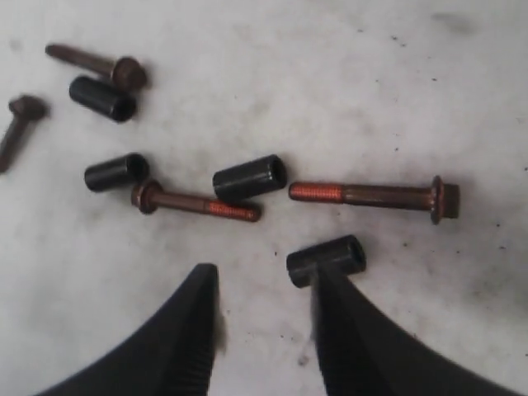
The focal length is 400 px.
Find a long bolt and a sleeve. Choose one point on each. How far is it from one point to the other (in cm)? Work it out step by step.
Long bolt: pixel (375, 196), depth: about 18.2 cm
Sleeve: pixel (326, 256), depth: about 19.1 cm
Difference across the image: about 3.6 cm
Depth difference = 19.1 - 18.2 = 0.9 cm
Total distance = sqrt(difference across the image^2 + depth difference^2) = sqrt(3.6^2 + 0.9^2) = 3.7 cm
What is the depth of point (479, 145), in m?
0.17
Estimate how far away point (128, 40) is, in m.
0.23
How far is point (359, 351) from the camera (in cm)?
7.4
